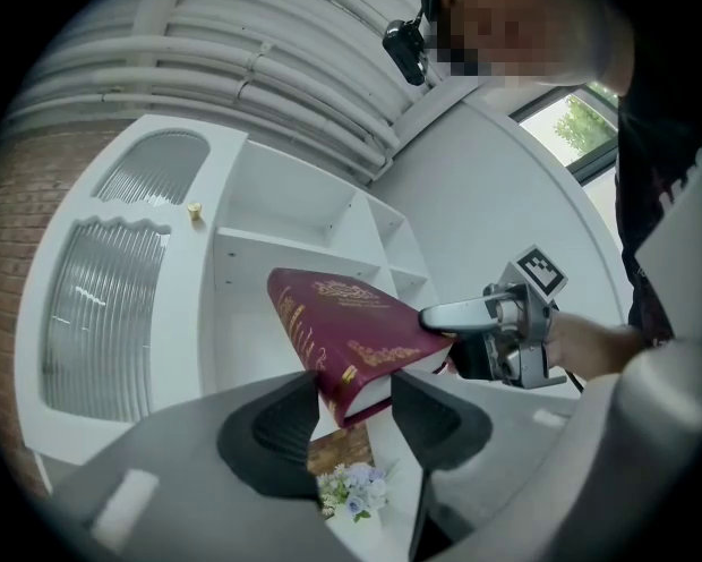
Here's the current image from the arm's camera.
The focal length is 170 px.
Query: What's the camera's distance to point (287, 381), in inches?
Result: The camera is 3.4 inches from point (287, 381).
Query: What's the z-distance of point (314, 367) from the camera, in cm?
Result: About 11.1 centimetres from the camera.
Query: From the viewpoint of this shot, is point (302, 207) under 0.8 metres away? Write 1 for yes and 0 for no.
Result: 1
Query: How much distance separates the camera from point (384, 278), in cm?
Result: 45.1 centimetres from the camera.
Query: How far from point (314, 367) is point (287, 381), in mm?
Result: I'd say 26 millimetres.
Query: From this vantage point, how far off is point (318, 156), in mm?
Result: Roughly 1061 millimetres.
